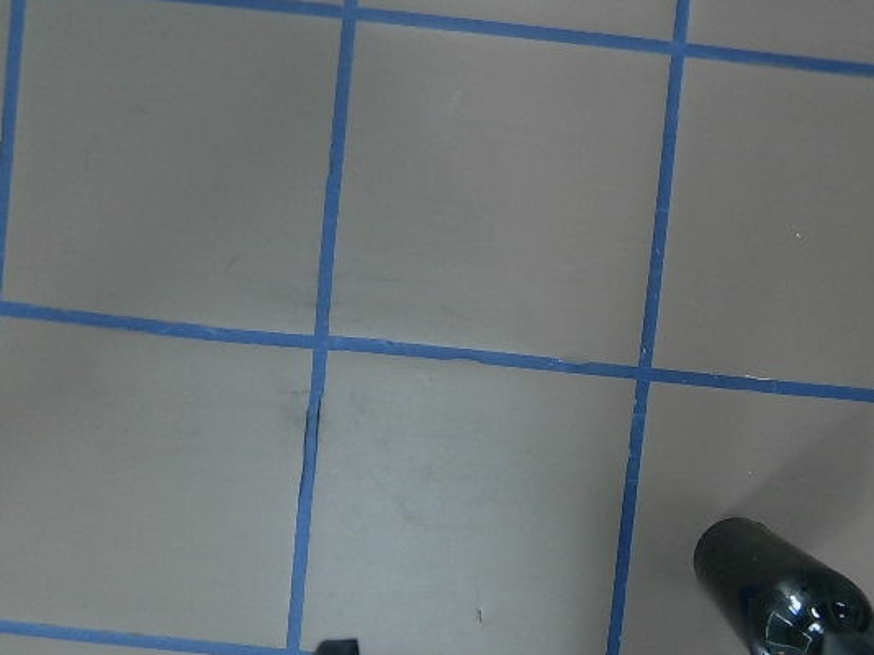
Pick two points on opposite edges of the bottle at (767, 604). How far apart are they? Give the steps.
Physical size: about 6.3 cm
Opposite edges: (736, 631), (819, 562)
Apparent size = sqrt((819 - 736)^2 + (631 - 562)^2) = 108 px
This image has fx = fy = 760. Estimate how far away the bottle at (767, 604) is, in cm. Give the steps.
Distance = focal length * physical size / apparent size = 760 * 6.3 / 108 = 44.3 cm
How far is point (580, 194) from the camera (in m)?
0.555
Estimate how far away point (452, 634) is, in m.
0.569
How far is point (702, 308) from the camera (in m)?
0.561
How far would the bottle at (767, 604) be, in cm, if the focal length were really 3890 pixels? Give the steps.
Distance = focal length * physical size / apparent size = 3890 * 6.3 / 108 = 226.9 cm
